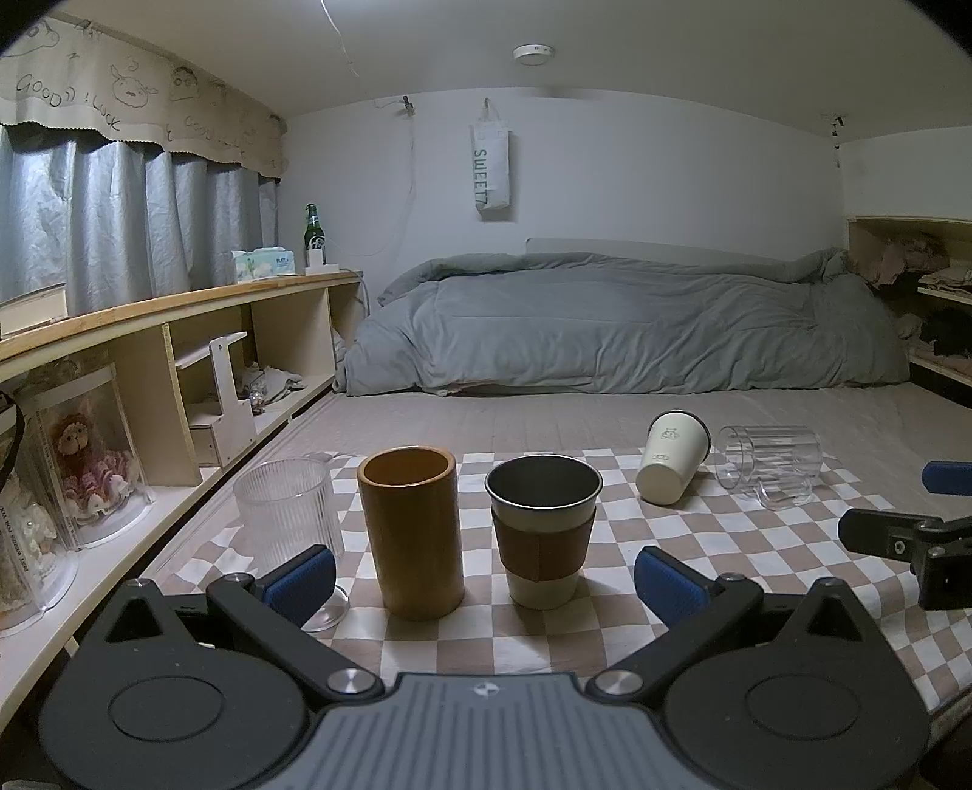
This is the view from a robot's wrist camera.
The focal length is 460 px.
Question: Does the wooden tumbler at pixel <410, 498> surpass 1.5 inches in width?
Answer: Yes

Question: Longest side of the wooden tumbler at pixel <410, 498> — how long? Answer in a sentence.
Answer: That's around 5.3 inches.

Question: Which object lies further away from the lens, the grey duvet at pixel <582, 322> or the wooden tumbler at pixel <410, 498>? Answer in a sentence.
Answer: The grey duvet is more distant.

